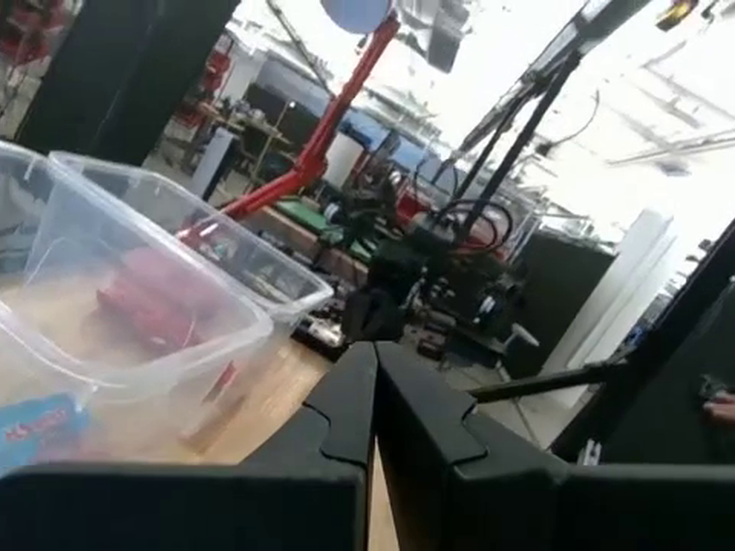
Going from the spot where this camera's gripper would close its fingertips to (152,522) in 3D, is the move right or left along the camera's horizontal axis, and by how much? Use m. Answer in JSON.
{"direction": "left", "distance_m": 0.018}

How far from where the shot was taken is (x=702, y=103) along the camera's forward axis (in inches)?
165.36

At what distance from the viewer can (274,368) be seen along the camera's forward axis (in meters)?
0.637

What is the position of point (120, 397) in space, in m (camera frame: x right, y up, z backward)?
(-0.098, -0.048, -0.190)

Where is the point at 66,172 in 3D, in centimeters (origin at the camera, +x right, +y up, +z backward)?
(-25.9, 8.9, -40.9)

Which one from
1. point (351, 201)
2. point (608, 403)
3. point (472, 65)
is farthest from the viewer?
point (472, 65)

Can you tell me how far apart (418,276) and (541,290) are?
4.496 m

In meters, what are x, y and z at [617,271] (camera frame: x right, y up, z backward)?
(2.249, 0.034, -4.606)

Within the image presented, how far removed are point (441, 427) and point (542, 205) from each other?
5.389 m

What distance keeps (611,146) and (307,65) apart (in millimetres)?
3069

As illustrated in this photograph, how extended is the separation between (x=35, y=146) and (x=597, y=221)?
4.813 m

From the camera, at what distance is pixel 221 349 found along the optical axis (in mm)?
267

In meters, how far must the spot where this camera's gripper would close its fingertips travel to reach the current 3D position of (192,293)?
0.335

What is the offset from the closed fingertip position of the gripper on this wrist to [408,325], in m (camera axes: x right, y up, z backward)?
(0.045, -0.040, -0.494)

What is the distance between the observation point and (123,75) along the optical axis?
2.775m

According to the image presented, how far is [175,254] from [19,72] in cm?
461.0

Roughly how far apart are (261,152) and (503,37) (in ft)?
8.070

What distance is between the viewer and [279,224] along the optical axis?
182.0cm

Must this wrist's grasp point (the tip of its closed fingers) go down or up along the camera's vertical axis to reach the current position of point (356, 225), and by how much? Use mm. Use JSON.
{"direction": "up", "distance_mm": 211}

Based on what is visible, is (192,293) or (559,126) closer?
(192,293)

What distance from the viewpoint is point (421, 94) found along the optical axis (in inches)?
184.51

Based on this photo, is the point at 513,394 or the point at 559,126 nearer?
the point at 513,394

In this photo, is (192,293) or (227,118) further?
(227,118)

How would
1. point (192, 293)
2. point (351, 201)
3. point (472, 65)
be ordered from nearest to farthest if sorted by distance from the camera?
point (192, 293), point (351, 201), point (472, 65)

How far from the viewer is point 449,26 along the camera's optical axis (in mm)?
4411

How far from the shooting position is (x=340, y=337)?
81.8 cm

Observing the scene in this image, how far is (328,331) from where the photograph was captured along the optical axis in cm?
82.4
